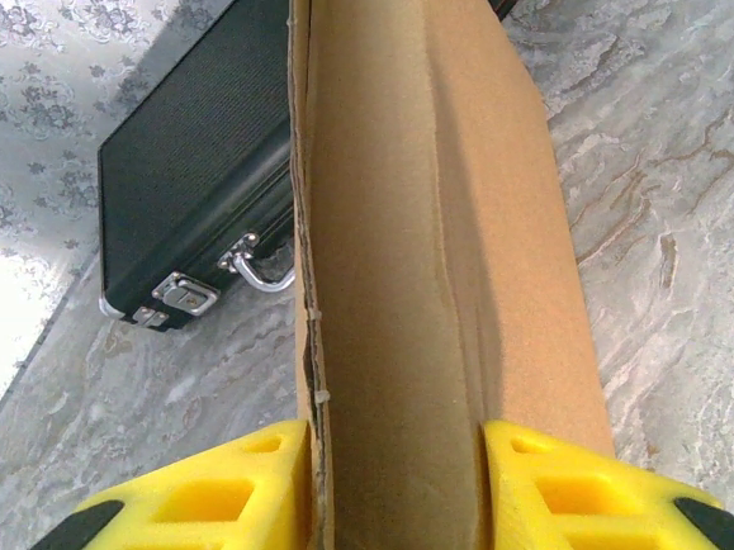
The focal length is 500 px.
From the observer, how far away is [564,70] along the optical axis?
269mm

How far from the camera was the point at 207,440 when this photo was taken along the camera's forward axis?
13.04 inches

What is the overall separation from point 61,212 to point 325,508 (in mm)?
565

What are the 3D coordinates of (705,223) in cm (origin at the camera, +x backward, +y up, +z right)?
(-20.0, 2.1, 14.1)

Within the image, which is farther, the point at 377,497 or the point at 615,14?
the point at 615,14

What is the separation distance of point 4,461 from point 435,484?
0.56 m

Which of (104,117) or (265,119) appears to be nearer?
(265,119)

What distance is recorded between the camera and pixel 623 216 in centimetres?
22.1

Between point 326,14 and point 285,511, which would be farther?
point 326,14

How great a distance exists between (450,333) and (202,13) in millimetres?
587

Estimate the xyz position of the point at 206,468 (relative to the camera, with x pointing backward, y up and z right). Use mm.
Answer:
(-74, -28, -23)

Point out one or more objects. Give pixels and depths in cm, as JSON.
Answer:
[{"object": "paper box", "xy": [420, 213], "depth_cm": 10.5}]

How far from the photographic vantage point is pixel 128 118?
1.459 feet

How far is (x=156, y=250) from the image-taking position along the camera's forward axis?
33.2 cm

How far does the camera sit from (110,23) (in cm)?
50.5

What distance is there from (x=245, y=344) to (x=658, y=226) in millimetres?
258

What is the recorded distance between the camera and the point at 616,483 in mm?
68

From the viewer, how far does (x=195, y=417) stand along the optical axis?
34.6 cm
